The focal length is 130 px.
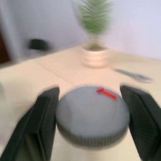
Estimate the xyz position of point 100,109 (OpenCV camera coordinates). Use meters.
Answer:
(0.012, 0.017, 0.080)

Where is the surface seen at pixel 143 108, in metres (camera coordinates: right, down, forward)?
(0.031, 0.014, 0.066)

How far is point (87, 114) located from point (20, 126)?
36mm

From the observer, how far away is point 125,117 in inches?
2.95

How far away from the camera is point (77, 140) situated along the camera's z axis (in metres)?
0.068

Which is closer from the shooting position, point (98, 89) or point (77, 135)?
point (77, 135)

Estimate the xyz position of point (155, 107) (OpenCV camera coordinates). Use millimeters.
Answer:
(37, 13, 65)

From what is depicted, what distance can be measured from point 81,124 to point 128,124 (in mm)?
26

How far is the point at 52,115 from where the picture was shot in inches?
2.86

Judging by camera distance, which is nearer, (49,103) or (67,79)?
(49,103)

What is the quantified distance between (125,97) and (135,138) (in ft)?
0.083

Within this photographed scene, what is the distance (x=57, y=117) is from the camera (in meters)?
0.078

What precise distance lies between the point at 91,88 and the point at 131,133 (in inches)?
1.54

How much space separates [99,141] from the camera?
66mm

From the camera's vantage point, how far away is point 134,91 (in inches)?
3.08

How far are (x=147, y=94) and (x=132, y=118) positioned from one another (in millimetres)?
16

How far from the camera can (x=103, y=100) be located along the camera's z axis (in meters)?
0.086

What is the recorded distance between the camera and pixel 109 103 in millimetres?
84

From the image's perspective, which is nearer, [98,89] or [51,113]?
[51,113]

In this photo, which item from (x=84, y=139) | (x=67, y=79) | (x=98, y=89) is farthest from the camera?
(x=67, y=79)

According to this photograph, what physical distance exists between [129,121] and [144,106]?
0.046 ft

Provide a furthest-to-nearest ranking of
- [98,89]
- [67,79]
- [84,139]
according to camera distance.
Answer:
[67,79] → [98,89] → [84,139]

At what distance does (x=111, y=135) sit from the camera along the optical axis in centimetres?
6.7
